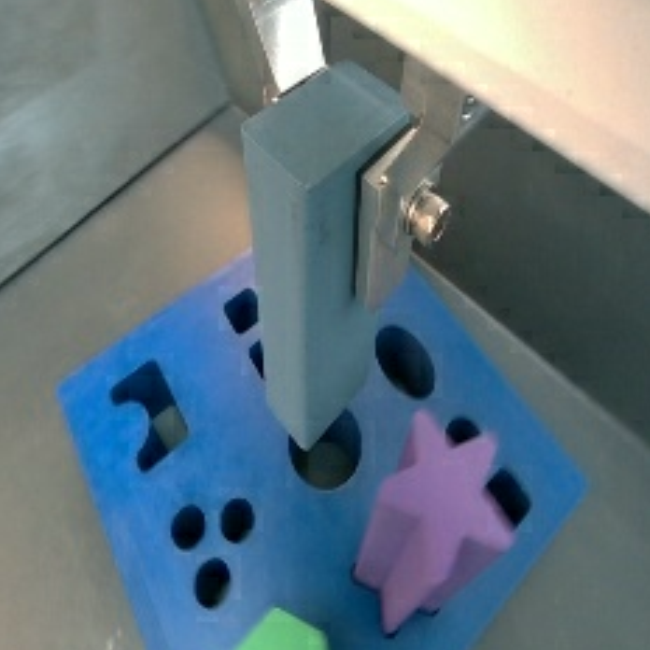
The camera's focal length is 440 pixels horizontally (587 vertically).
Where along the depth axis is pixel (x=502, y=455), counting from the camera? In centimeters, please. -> Approx. 25.7 centimeters.
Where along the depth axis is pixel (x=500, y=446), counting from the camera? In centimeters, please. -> Approx. 26.0 centimeters.
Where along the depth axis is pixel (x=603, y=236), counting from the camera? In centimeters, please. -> Approx. 28.6 centimeters.
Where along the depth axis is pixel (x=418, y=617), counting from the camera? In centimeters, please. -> Approx. 21.9 centimeters.
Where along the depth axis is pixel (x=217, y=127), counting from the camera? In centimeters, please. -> Approx. 45.0 centimeters.
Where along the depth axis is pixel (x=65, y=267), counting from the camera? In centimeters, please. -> Approx. 37.0 centimeters.
